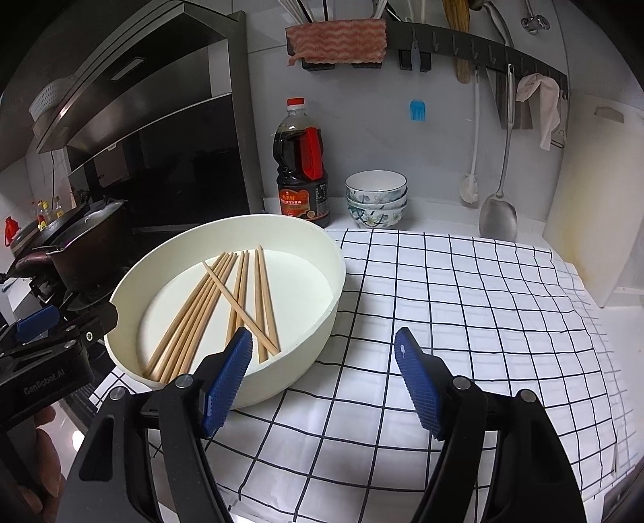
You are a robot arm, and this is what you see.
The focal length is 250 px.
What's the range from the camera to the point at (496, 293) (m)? Approximately 0.306 m
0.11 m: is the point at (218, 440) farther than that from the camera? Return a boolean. True
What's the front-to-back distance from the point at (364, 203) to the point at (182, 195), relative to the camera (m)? Approximately 0.099 m
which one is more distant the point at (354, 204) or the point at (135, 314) The point at (354, 204)
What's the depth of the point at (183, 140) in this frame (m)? Approximately 0.427 m
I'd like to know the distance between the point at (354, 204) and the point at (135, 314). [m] Approximately 0.396 m
